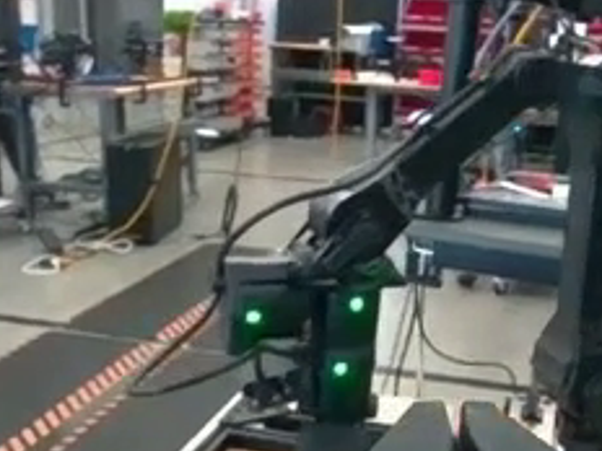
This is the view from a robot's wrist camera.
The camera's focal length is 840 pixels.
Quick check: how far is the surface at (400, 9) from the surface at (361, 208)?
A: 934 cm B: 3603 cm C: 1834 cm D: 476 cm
D

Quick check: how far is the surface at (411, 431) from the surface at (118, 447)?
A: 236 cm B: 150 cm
A

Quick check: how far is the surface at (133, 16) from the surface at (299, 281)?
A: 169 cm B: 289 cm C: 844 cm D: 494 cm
D

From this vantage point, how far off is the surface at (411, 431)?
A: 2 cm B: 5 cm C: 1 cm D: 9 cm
D

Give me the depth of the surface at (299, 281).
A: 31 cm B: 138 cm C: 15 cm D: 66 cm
D

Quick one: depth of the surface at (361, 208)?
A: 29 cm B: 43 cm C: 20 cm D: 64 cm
D

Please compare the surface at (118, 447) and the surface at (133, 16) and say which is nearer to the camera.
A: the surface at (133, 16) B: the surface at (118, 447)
B

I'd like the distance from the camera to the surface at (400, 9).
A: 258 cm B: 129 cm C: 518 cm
C

